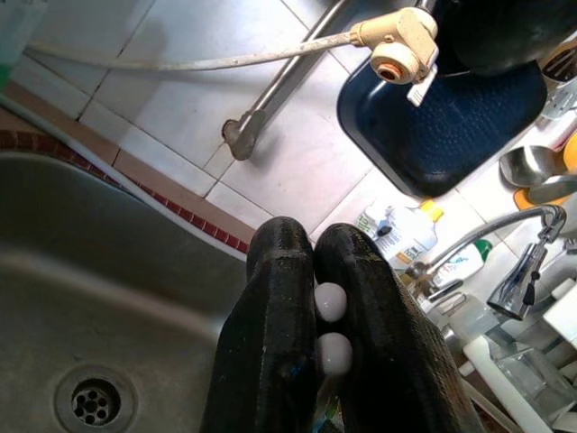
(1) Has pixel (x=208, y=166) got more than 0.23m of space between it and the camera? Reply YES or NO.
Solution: YES.
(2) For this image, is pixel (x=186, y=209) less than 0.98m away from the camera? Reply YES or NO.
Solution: YES.
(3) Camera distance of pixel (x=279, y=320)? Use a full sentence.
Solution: In this image, the depth of pixel (x=279, y=320) is roughly 0.058m.
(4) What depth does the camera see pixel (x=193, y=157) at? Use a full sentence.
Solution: The distance between the lens and pixel (x=193, y=157) is 0.508m.
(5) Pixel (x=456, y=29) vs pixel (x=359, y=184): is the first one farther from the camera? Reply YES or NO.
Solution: NO.
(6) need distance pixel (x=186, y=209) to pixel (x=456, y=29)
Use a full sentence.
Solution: Pixel (x=186, y=209) and pixel (x=456, y=29) are 0.382m apart.
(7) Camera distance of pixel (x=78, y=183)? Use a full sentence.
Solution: The camera sees pixel (x=78, y=183) at a depth of 0.391m.
